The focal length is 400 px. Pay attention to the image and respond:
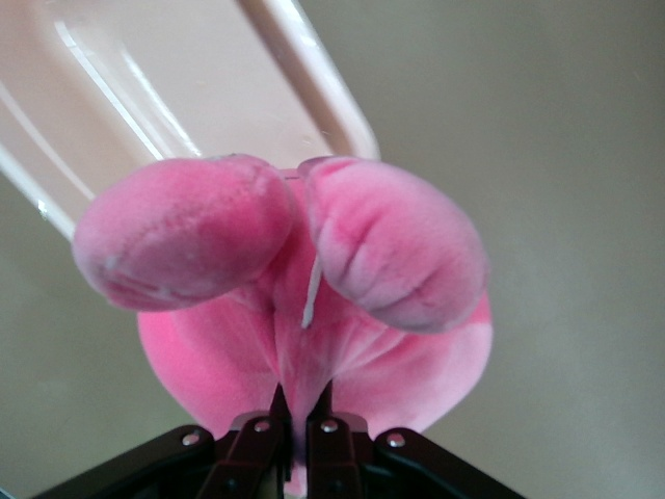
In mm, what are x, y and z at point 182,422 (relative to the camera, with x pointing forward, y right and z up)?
(574, -220, -247)

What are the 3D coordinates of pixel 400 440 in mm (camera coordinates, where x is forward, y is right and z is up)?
(109, 18, -51)

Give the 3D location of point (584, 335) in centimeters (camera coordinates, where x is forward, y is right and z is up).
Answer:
(50.8, 31.7, -10.7)

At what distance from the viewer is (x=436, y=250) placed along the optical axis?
121 millimetres

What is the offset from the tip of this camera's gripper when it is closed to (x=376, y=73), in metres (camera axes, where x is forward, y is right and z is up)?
(0.227, 0.051, 0.233)

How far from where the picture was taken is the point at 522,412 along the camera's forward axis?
559mm

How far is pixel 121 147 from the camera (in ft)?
1.36

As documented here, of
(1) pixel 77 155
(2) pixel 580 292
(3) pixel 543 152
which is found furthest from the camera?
(2) pixel 580 292

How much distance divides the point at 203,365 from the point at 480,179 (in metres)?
0.37

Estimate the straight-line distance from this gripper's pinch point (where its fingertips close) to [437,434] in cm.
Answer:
48.7

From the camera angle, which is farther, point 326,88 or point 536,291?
point 536,291

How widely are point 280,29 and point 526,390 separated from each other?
0.53m

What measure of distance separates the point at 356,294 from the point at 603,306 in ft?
1.62

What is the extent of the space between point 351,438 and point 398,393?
1.16 inches

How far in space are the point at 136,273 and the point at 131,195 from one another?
0.02 meters

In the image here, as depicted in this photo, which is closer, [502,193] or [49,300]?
[502,193]

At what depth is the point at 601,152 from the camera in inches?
16.47

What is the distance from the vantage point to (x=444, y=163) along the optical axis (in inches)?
16.73

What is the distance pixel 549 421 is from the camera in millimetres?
565

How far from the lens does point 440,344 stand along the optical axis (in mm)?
142

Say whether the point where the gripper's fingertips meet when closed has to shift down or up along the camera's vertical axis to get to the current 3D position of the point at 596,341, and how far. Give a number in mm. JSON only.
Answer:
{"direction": "down", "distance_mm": 56}

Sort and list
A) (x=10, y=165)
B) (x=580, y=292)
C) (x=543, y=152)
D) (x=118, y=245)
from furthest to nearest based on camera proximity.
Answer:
(x=580, y=292) > (x=543, y=152) > (x=10, y=165) > (x=118, y=245)

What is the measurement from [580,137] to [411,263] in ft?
1.29

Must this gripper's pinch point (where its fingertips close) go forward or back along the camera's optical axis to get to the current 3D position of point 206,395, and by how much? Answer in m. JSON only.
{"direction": "back", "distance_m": 0.019}

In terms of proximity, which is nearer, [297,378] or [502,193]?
[297,378]

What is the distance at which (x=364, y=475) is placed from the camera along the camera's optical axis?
0.11 meters

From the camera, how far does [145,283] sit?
11.5 centimetres
